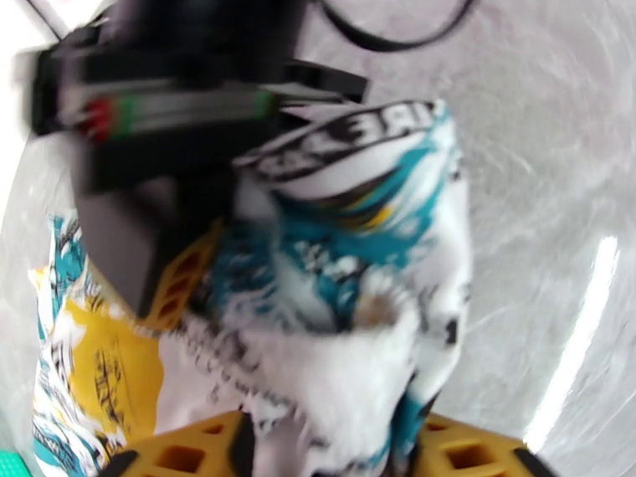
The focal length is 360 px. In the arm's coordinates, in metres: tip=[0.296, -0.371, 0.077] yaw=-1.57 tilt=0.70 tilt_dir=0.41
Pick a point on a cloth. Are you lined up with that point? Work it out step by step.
Cloth: pixel (326, 321)
Where the gripper would land if lowered vertically: (377, 379)
Gap right in the image ≈ 0.006 m, ignoring height (the point only appears left of the landing spot because of the viewpoint)
Gap up in the image ≈ 0.031 m
Image right, in the arm's axes = (cos(yaw), sin(yaw)) = (cos(-1.57), sin(-1.57)) = (0.001, -1.000)
Image up, in the arm's axes = (-sin(yaw), cos(yaw)) = (1.000, 0.001)
Move = gap right × image right + gap up × image up = 0.006 × (0.001, -1.000) + 0.031 × (1.000, 0.001) = (0.031, -0.006) m
New position = tip + move = (0.296, -0.371) + (0.031, -0.006) = (0.327, -0.377) m
Length of the move = √(0.031² + (-0.006)²) = 0.032 m
Lined up (within 0.02 m)? 0.032 ≥ 0.02, so no
